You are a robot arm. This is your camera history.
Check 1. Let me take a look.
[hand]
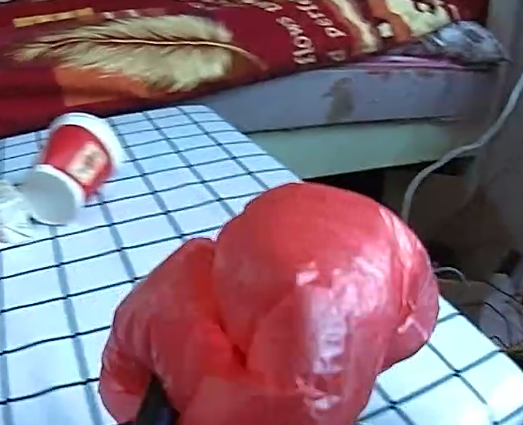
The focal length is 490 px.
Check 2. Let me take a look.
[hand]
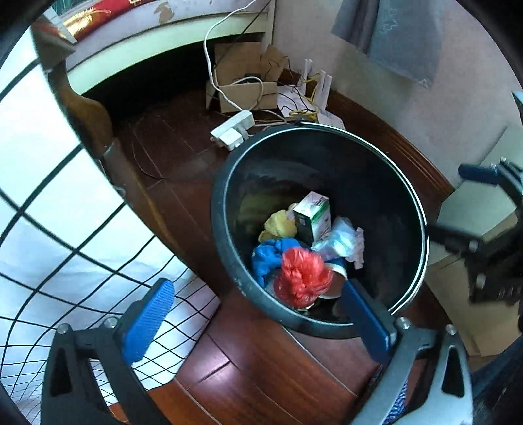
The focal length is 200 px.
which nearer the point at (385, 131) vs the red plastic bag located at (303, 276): The red plastic bag located at (303, 276).
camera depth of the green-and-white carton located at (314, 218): 299 millimetres.
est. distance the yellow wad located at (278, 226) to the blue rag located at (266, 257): 63 millimetres.
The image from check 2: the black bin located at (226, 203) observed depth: 177 millimetres.
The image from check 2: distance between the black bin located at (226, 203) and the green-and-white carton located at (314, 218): 169 millimetres.
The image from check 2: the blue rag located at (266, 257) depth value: 313 millimetres.
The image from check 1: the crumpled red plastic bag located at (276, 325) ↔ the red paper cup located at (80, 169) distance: 316 millimetres.
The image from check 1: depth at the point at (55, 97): 569 millimetres.
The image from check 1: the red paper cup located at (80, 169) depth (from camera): 362 millimetres.
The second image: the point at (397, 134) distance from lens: 519 millimetres.
